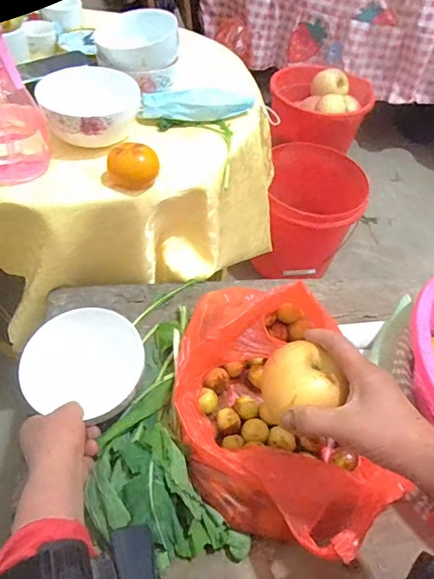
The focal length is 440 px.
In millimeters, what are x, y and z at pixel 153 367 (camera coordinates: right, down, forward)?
(-76, 94, 520)

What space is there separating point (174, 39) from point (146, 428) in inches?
20.69

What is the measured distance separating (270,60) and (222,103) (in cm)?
93.6

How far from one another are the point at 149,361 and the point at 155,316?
0.070 m

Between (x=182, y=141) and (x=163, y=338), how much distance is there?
27.9 centimetres

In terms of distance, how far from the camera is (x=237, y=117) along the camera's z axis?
0.664 m

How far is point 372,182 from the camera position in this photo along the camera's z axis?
1.333 meters

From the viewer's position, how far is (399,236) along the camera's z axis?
3.962 feet

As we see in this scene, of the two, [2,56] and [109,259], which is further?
[109,259]

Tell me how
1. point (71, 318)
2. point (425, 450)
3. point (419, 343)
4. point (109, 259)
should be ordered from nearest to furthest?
point (425, 450), point (419, 343), point (71, 318), point (109, 259)

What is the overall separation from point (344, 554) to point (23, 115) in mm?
555

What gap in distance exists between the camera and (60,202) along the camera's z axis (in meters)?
0.511

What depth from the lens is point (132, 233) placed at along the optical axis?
0.564 meters

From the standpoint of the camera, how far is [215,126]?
64.2cm

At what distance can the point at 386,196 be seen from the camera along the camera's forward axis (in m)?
1.308

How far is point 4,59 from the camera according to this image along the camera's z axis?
1.374ft

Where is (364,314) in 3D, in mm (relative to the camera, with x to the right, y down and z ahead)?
(206, 34, 616)

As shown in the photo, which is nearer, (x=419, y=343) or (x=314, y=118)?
(x=419, y=343)

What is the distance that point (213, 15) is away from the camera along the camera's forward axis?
142.6cm

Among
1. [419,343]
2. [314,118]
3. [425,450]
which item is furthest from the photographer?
[314,118]

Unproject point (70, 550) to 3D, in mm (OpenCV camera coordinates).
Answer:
(-96, 172, 285)

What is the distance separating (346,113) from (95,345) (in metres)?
0.915
